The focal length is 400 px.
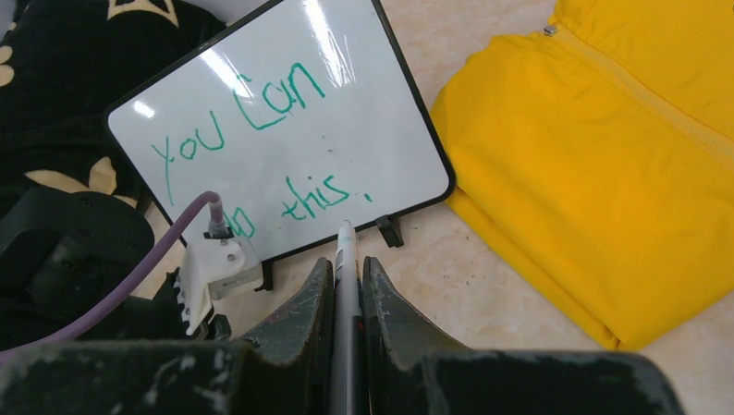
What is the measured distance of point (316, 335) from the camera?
0.078m

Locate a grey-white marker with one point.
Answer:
[344, 250]

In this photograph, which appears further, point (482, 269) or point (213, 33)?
point (213, 33)

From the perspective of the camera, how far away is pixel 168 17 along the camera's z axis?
2.181 ft

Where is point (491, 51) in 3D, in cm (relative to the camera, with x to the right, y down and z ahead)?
(11.8, -14.9, 38.1)

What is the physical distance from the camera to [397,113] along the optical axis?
1.100ft

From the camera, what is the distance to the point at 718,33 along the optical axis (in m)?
0.304

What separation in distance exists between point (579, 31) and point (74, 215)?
17.01 inches

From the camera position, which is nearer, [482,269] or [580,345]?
[580,345]

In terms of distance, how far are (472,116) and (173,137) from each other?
0.938ft

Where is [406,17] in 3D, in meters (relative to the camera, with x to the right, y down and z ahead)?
(0.057, -0.276, 0.579)

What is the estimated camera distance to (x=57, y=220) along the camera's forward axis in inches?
8.60

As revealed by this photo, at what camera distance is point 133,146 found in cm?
40.1

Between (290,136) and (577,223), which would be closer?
(577,223)

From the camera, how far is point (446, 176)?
350mm

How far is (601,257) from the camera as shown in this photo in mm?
282

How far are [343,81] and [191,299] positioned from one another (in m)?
0.209

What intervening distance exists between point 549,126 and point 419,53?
0.811 feet
